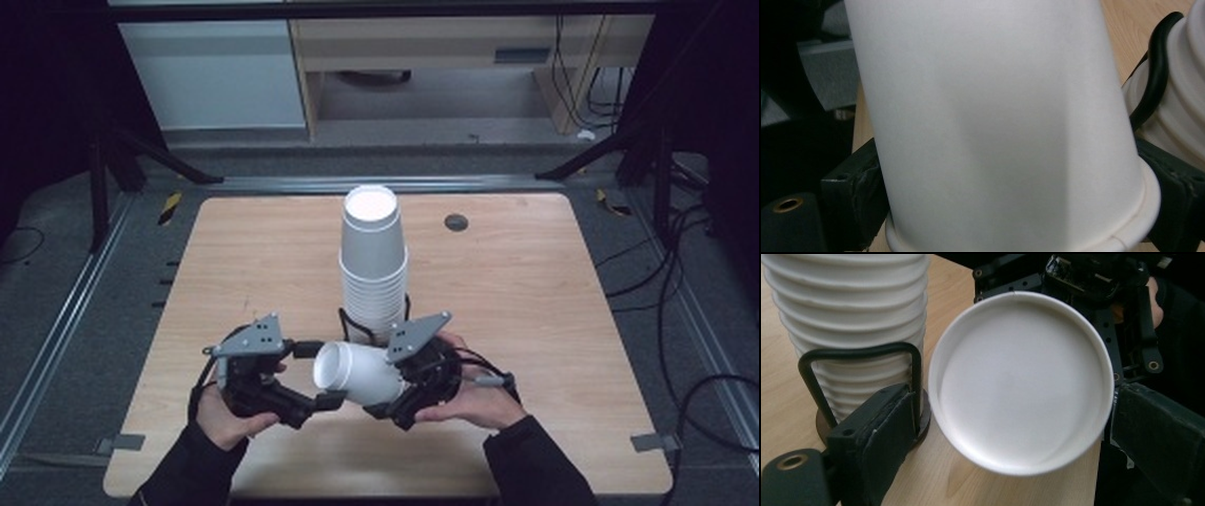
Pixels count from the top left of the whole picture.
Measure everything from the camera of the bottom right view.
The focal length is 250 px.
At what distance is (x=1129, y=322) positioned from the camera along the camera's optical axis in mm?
158

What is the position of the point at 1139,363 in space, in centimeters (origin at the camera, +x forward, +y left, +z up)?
(14.6, -9.3, 1.0)

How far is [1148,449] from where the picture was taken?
7.7 cm

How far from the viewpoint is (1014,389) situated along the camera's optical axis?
0.122 metres

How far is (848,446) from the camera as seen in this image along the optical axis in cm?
6.3

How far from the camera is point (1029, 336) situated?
12.1cm

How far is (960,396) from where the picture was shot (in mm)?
126

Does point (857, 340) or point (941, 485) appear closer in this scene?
point (857, 340)

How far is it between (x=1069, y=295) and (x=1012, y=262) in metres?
0.047

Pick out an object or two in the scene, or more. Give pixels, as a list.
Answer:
- black wire holder [859,352]

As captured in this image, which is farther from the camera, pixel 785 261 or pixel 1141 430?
pixel 785 261

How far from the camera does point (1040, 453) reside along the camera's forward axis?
0.118 meters

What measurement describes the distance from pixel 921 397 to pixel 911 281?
0.419ft

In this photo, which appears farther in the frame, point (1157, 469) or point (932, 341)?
point (932, 341)

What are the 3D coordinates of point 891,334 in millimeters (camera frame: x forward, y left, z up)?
(153, 56, 28)

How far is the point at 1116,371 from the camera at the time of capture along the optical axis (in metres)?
0.147

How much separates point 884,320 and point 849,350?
27 millimetres

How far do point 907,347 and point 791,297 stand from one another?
6.3 cm
